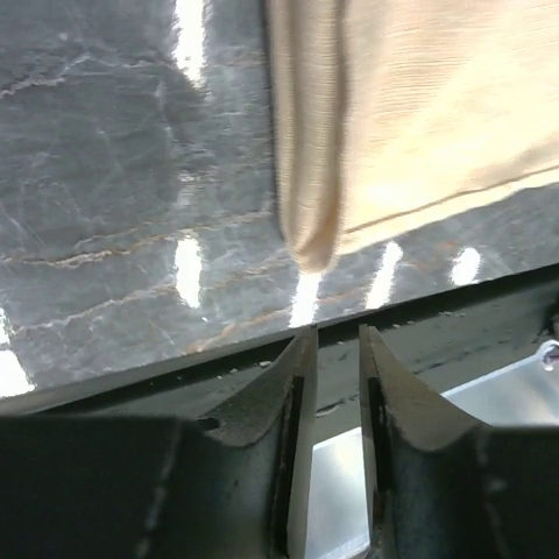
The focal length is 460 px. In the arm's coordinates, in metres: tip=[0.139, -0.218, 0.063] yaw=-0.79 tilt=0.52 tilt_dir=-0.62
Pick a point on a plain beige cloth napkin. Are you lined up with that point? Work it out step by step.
Plain beige cloth napkin: pixel (422, 110)
Spot straight below the gripper: (265, 235)
Gap right in the image ≈ 0.070 m
Gap up in the image ≈ 0.039 m
Image right, in the arm's axes = (cos(yaw), sin(yaw)) = (cos(-0.79), sin(-0.79)) = (0.704, -0.710)
Image up, in the arm's axes = (-sin(yaw), cos(yaw)) = (0.710, 0.704)
Move = gap right * image right + gap up * image up = 0.070 * (0.704, -0.710) + 0.039 * (0.710, 0.704) = (0.077, -0.022) m
Goal = tip + move = (0.139, -0.218) + (0.077, -0.022) = (0.216, -0.240) m
Length of the move = sqrt(0.077^2 + (-0.022)^2) = 0.080 m
Lined up (within 0.02 m)? 0.080 >= 0.02, so no
